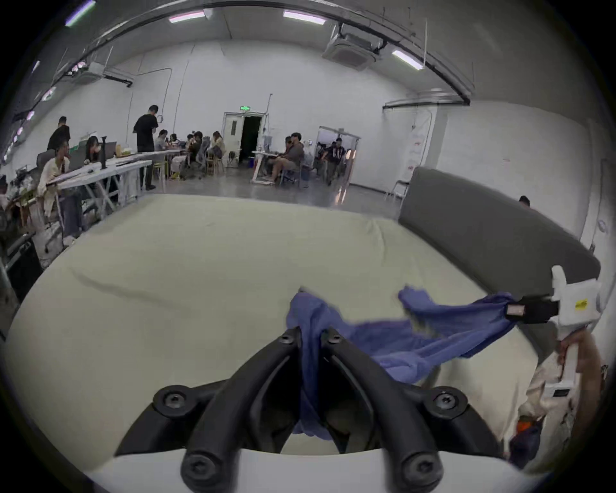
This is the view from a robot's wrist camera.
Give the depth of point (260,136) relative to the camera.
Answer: Approx. 564cm.
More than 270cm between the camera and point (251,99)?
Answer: Yes.
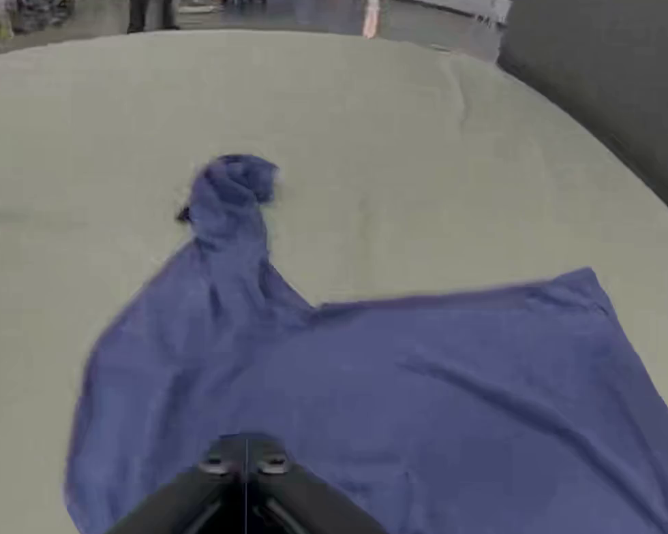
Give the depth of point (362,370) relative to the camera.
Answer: Approx. 31cm.
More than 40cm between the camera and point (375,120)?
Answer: Yes.
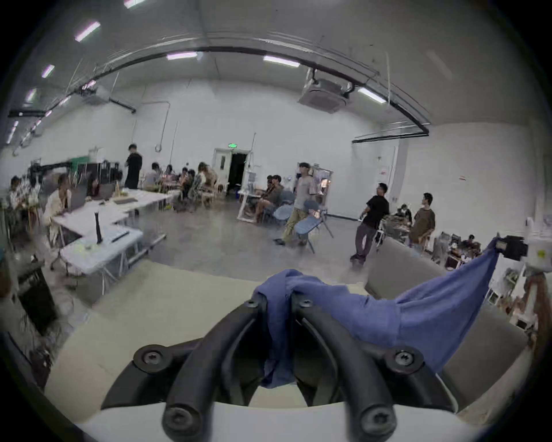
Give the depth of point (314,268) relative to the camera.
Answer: Approx. 262cm.
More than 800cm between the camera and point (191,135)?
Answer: No.
